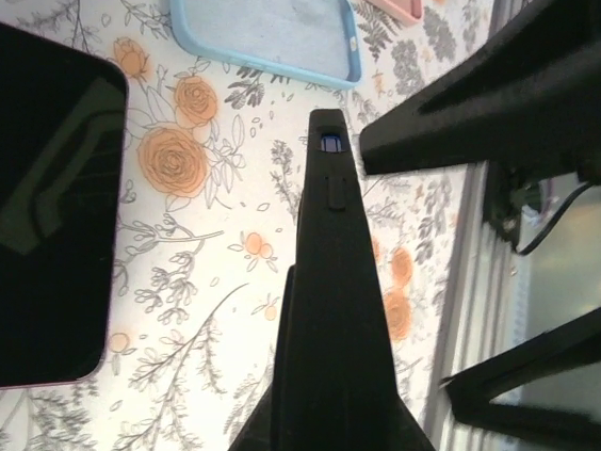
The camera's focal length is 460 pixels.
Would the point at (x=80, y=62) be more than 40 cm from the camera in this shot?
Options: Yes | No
No

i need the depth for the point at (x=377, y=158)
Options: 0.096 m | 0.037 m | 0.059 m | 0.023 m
0.096 m

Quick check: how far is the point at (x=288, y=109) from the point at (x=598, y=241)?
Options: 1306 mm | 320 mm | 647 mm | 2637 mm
647 mm

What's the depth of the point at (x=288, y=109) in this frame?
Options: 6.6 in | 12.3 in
12.3 in

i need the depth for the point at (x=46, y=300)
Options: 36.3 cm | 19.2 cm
19.2 cm

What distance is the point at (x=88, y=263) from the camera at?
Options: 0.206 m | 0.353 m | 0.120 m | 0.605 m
0.206 m

